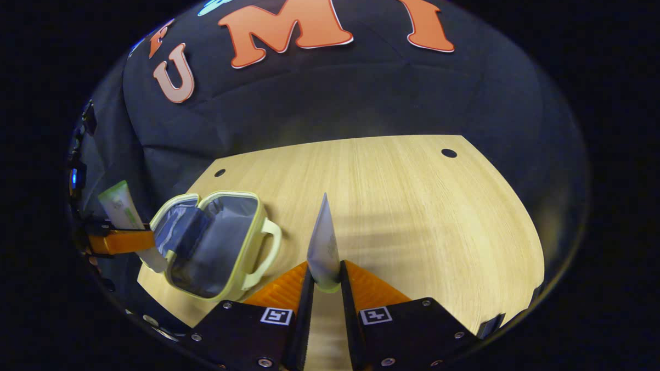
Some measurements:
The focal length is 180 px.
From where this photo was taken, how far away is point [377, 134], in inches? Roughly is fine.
24
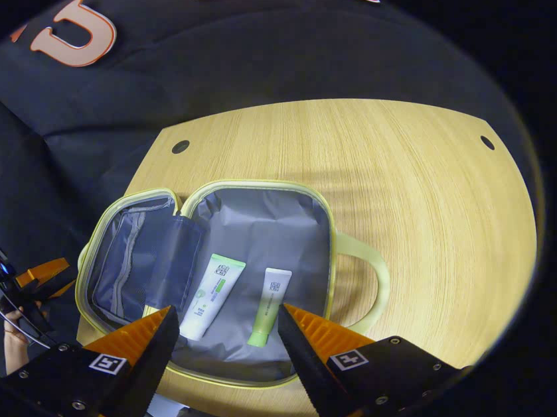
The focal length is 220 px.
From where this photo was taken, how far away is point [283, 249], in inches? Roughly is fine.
12
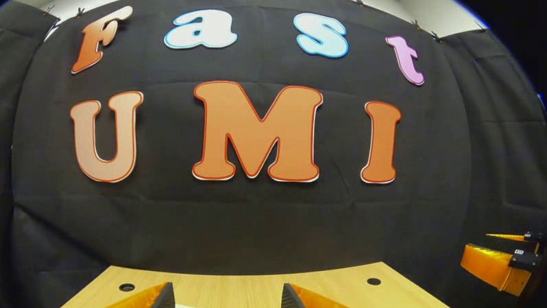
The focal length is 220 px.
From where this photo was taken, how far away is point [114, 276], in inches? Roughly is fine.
20
